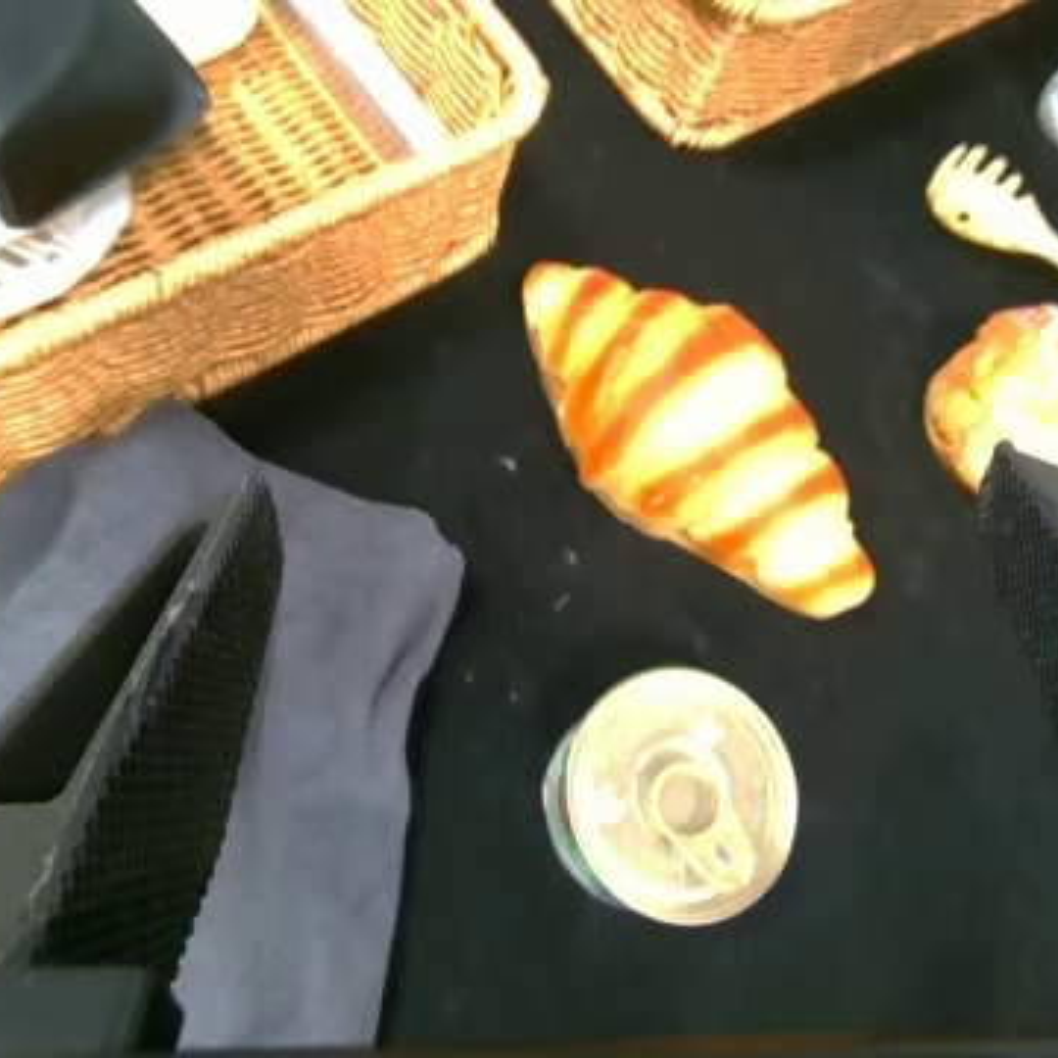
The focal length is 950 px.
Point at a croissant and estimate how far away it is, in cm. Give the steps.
Pixel: (703, 433)
Edges: (606, 272), (777, 604)
Size in pixels = √((777 - 606)² + (604 - 272)²) = 373 px
Real size ≈ 12.5 cm
Depth = focal length · real size / size in pixels = 950 · 12.5 / 373 = 31.8 cm
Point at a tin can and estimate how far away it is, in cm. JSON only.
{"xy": [671, 797], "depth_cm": 25.6}
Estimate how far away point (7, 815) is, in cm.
7.5
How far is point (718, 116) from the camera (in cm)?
38.7
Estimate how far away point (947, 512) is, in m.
0.359
